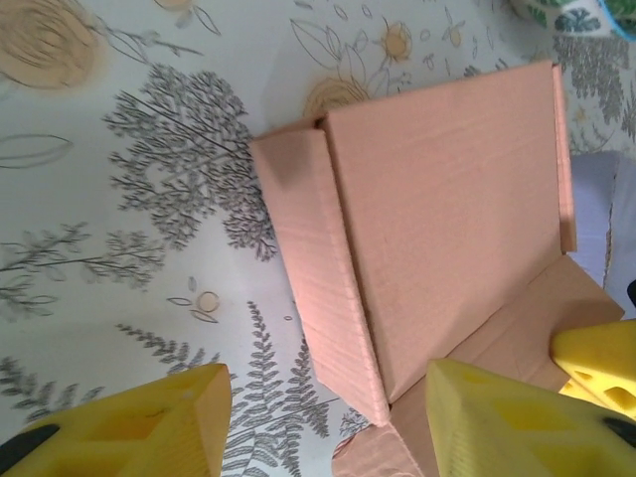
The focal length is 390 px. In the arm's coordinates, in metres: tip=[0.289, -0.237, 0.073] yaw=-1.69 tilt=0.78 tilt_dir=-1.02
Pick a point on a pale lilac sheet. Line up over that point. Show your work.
Pale lilac sheet: at (601, 219)
Where the gripper would land: (231, 336)
Error right in the image ≈ 0.253 m
Error up in the image ≈ 0.044 m
Image right, in the arm's axes = (cos(yaw), sin(yaw)) = (cos(-1.69), sin(-1.69)) = (-0.119, -0.993)
Image up, in the arm's axes = (-sin(yaw), cos(yaw)) = (0.993, -0.119)
Move = error right × image right + error up × image up = 0.253 × (-0.119, -0.993) + 0.044 × (0.993, -0.119) = (0.014, -0.256) m
New position = tip + move = (0.289, -0.237) + (0.014, -0.256) = (0.303, -0.493) m
Length of the move = √(0.014² + (-0.256)²) = 0.256 m
Lined up before the move (within 0.02 m)? 0.256 ≥ 0.02, so no
